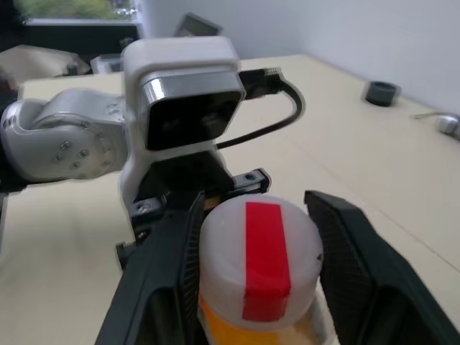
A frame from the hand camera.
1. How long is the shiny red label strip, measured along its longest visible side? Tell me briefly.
My estimate is 3.3 cm.
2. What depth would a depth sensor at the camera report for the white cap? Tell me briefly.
Its depth is about 7.9 cm.
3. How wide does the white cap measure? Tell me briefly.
It's about 3.4 cm across.
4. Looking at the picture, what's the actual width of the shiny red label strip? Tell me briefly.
1.1 cm or so.
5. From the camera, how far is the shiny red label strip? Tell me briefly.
Its depth is about 7.2 cm.
